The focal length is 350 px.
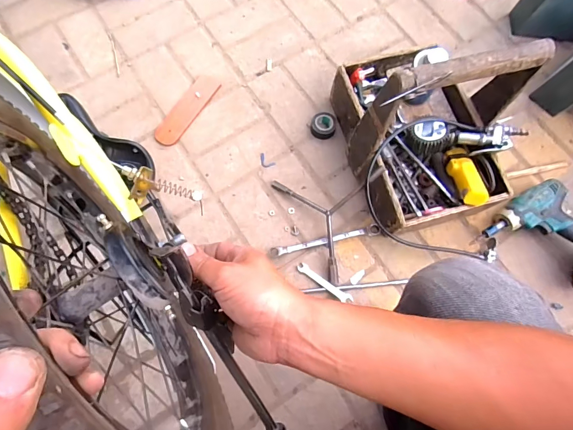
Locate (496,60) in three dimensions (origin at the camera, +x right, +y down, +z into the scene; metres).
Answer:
(0.293, -0.217, 0.507)

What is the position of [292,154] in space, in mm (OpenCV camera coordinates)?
(12, -130, 757)

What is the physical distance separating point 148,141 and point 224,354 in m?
0.576

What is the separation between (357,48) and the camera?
0.848 m

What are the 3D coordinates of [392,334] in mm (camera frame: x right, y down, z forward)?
(73, 83, 247)

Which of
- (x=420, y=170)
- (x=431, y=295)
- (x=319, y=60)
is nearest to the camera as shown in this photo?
(x=431, y=295)

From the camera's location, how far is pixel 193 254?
0.294 m

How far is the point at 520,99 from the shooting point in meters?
0.801

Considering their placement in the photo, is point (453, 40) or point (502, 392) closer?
point (502, 392)

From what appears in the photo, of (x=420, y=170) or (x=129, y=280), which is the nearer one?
(x=129, y=280)

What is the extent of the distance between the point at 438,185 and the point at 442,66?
250 mm

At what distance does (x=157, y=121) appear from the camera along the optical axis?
2.491ft

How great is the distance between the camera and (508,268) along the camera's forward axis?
0.716 metres

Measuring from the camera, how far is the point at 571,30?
0.832 m

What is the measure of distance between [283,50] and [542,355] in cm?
77.4

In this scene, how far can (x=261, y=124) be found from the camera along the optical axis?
771mm

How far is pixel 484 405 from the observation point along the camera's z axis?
0.760 feet

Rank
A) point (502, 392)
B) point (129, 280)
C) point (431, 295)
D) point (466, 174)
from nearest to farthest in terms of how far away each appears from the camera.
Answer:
1. point (502, 392)
2. point (129, 280)
3. point (431, 295)
4. point (466, 174)

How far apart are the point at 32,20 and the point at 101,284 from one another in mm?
860

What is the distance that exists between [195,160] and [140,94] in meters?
0.209

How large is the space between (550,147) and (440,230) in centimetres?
30.6

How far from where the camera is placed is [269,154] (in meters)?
0.750
